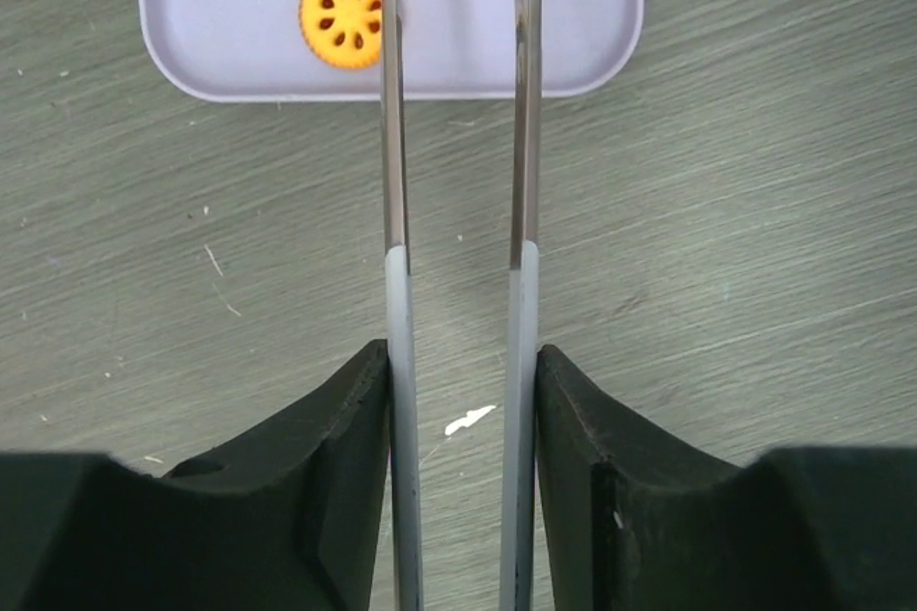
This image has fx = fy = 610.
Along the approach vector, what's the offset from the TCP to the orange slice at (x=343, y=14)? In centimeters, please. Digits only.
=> 18.0
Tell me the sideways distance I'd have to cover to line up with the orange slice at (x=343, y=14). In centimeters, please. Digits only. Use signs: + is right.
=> -5.3
